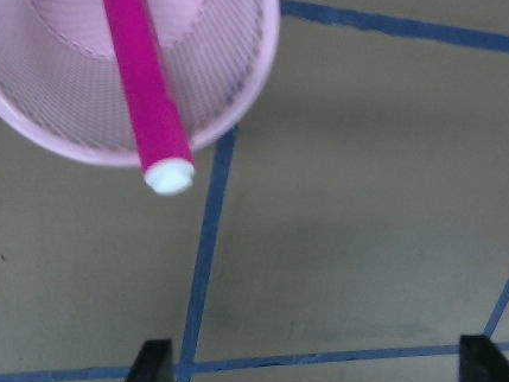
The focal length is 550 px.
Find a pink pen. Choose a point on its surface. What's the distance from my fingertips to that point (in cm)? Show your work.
Where the fingertips would meet: pixel (313, 357), depth ≈ 16.0 cm
Pink pen: pixel (166, 158), depth ≈ 16.1 cm
Forward = object depth - fingertip depth = 16.1 - 16.0 = 0.1 cm
Right of the fingertips ≈ -4.3 cm
Down from the fingertips ≈ -5.8 cm
Straight-line distance = √(forward² + right² + down²) = √(0.1² + (-4.3)² + (-5.8)²) = 7.2 cm
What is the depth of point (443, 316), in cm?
41.3
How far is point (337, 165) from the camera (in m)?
0.322
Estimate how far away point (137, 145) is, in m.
0.168
